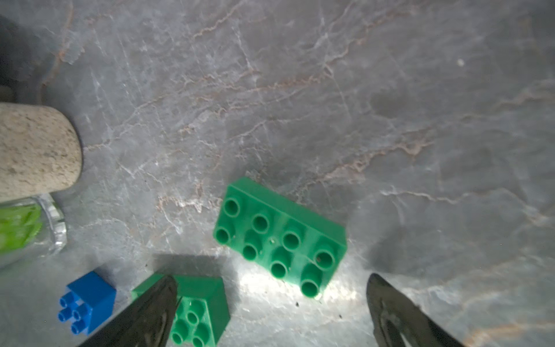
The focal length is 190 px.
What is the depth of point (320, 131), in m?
0.101
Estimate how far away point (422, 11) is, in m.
0.081
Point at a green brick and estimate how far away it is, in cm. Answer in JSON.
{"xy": [280, 235], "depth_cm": 9.5}
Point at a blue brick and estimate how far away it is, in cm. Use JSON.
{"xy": [87, 300], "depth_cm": 15.8}
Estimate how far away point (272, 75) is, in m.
0.103
